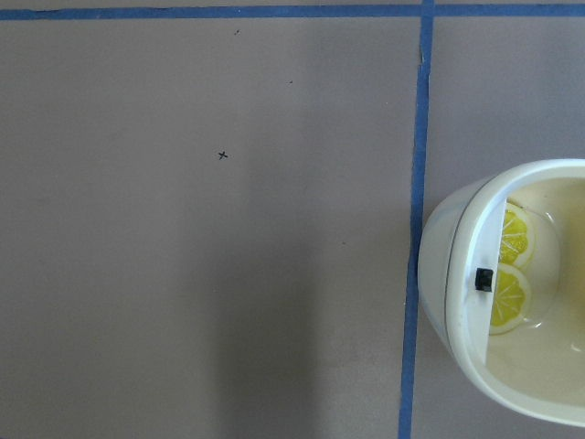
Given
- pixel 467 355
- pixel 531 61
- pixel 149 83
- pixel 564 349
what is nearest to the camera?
pixel 467 355

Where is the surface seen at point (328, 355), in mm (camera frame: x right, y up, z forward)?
(30, -116, 358)

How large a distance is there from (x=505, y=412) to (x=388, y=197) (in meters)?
0.199

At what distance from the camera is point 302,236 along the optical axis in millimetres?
361

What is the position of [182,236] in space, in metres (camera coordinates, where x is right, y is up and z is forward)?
(-0.098, -0.016, 0.372)

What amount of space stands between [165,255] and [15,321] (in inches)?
6.28

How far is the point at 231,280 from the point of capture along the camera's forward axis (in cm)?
36.8

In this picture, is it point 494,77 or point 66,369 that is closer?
point 494,77

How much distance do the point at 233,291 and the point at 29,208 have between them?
205 mm

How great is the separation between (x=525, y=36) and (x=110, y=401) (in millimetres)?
472

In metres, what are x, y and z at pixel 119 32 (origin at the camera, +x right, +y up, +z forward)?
(-0.156, 0.166, 0.378)

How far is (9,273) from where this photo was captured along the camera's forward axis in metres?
0.392

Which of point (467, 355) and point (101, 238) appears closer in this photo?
point (467, 355)

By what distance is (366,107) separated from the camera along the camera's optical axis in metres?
0.354

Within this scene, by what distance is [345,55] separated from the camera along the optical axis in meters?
0.356

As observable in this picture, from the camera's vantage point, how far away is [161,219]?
37.4cm

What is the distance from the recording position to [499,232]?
8.71 inches

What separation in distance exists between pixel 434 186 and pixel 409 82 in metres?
0.088

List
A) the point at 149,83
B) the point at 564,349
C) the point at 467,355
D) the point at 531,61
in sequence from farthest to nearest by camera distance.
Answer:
the point at 149,83 → the point at 531,61 → the point at 564,349 → the point at 467,355

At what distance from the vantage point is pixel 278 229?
0.363 meters

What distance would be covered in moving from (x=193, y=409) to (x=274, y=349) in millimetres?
91

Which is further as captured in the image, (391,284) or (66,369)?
(66,369)

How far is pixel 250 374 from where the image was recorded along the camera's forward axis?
0.366 meters
